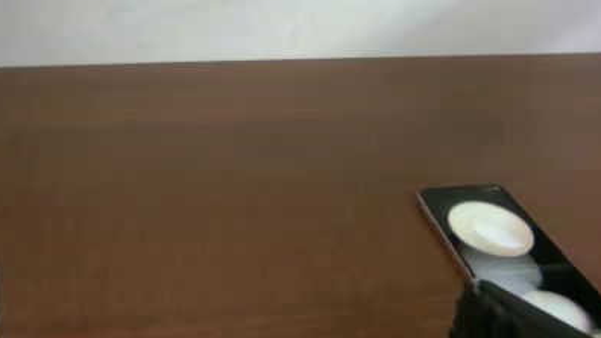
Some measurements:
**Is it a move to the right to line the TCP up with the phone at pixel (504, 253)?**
Yes

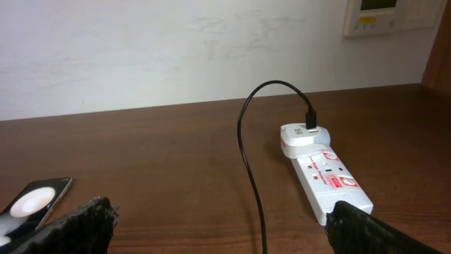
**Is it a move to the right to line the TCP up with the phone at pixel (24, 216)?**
No

